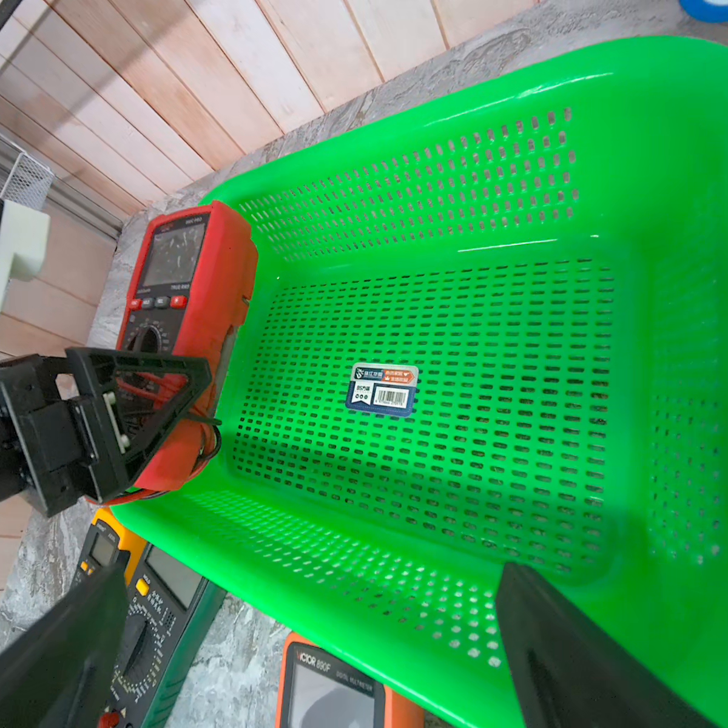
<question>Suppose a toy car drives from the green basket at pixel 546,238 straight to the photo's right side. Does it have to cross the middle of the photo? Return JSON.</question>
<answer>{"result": "no"}</answer>
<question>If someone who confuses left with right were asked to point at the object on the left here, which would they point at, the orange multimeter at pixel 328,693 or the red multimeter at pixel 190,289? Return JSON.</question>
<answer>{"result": "the orange multimeter"}</answer>
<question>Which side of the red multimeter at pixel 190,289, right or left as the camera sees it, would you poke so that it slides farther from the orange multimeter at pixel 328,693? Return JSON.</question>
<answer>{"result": "right"}</answer>
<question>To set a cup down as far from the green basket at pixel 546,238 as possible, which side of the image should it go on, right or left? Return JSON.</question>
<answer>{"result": "left"}</answer>
